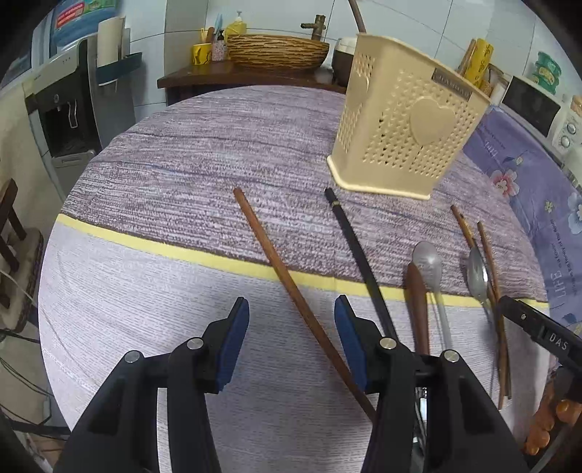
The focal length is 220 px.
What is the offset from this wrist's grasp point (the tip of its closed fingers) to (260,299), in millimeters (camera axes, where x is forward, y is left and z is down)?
(9, 20, 0)

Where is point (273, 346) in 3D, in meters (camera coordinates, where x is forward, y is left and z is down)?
(0.122, 0.011, 0.061)

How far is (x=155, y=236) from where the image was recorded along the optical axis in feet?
0.50

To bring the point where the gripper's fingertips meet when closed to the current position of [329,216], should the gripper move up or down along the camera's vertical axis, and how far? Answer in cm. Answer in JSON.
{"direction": "up", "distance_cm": 5.9}

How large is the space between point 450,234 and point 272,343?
22.5 centimetres

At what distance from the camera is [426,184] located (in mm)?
222

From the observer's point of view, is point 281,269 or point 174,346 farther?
point 281,269

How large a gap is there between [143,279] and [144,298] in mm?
15

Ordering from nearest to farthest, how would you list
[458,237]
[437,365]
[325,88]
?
[437,365] → [458,237] → [325,88]

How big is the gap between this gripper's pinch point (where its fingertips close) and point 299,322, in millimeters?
15

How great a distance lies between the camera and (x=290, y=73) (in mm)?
596

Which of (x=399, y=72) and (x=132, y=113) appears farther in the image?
(x=132, y=113)

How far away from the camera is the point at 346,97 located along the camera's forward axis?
7.20 inches

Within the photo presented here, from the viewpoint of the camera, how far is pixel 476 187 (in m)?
0.32

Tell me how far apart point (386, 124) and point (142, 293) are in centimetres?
23.1

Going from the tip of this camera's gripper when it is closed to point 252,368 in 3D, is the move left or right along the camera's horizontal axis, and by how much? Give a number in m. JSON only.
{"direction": "left", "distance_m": 0.022}

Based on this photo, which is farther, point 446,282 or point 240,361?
point 446,282

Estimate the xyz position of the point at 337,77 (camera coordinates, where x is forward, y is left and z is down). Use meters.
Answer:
(0.579, -0.153, -0.556)

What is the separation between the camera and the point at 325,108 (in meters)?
0.37

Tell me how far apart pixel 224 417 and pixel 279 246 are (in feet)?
0.40

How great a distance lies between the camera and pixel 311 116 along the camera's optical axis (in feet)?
1.09

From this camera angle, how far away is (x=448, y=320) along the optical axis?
14.6 centimetres

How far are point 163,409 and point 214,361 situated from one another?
0.08 meters

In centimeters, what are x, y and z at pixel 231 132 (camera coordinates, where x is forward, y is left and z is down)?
(26.1, 8.0, -14.8)

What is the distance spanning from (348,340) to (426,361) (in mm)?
35

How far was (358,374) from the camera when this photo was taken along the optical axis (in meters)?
0.07

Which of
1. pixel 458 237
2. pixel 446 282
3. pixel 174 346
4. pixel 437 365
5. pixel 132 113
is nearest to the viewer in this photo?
pixel 437 365
